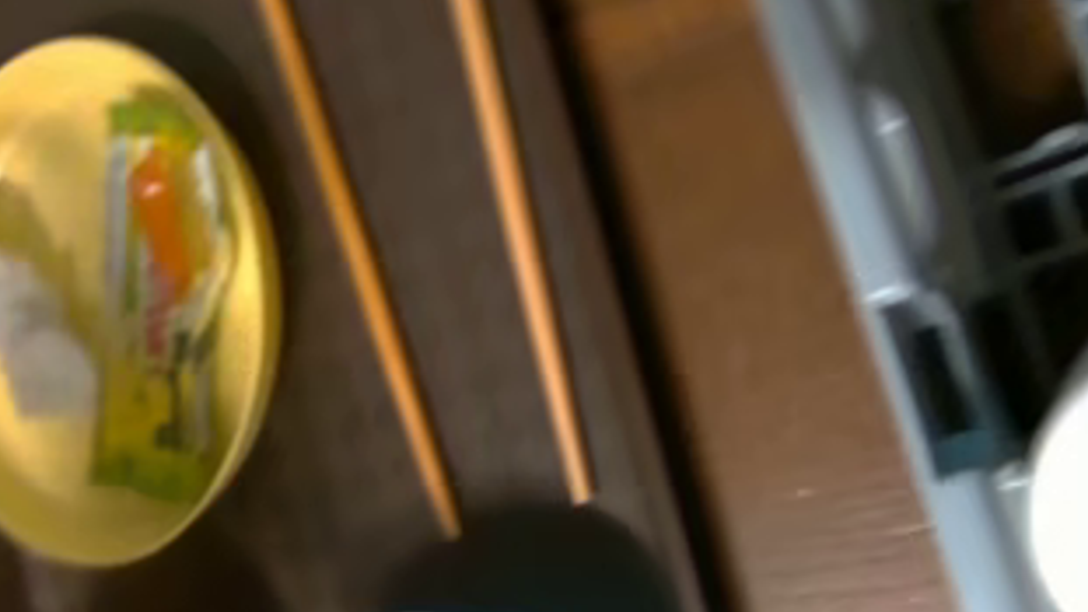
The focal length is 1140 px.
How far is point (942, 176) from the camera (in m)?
0.219
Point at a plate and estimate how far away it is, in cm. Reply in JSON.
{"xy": [92, 480], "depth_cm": 39.5}
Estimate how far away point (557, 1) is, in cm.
31.2
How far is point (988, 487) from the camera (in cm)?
17.7
